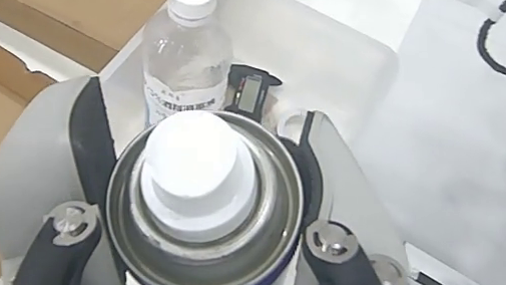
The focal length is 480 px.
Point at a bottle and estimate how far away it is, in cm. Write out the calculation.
Pixel: (184, 42)
Endpoints: (143, 50), (230, 48)
Apparent span = √((230 − 143)² + (50 − 48)²) = 87 px
Physical span ≈ 6.0 cm
Depth = focal length × physical span ÷ apparent span = 480 × 6.0 ÷ 87 = 33.1 cm
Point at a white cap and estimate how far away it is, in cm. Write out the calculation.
Pixel: (197, 167)
Endpoints: (198, 111), (198, 242)
Apparent span = 242 − 111 = 131 px
Physical span ≈ 2.7 cm
Depth = focal length × physical span ÷ apparent span = 480 × 2.7 ÷ 131 = 9.9 cm
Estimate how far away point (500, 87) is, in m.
1.461
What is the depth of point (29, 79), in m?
0.421
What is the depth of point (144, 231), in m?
0.105
